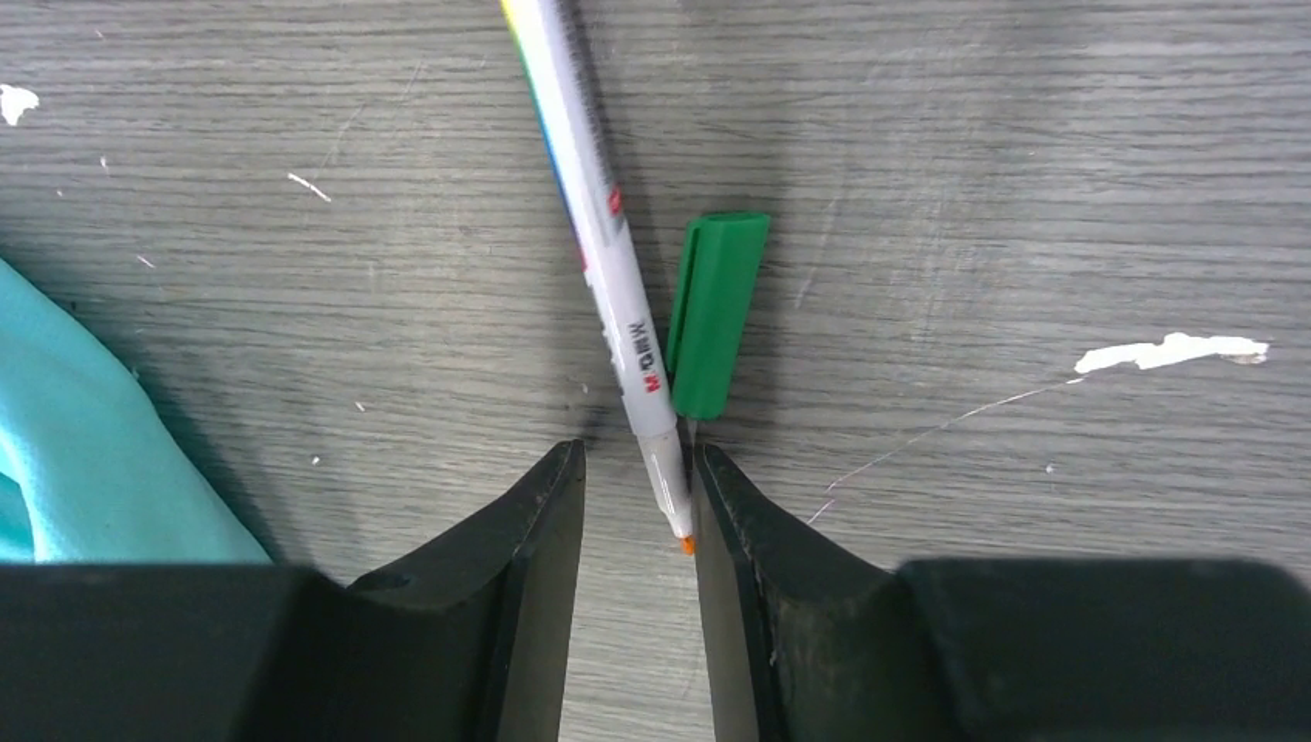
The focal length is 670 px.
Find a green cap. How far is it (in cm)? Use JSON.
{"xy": [725, 235], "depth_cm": 11.6}
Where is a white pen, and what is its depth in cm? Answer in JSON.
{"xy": [543, 45], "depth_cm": 10.7}
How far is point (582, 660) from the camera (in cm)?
18.7
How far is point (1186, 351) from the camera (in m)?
0.123
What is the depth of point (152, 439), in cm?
15.5
